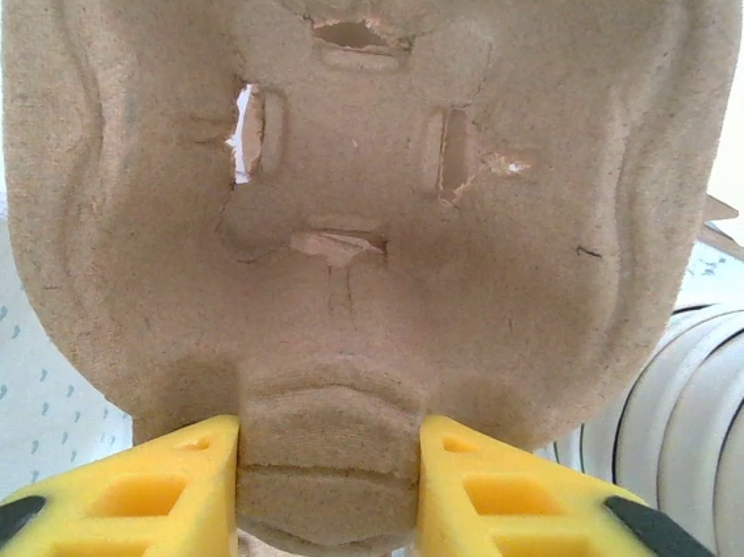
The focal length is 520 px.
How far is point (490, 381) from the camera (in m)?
0.09
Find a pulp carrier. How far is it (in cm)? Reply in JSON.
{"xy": [350, 164], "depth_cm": 10.3}
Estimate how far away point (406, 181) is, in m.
0.10
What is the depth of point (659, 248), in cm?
8.4
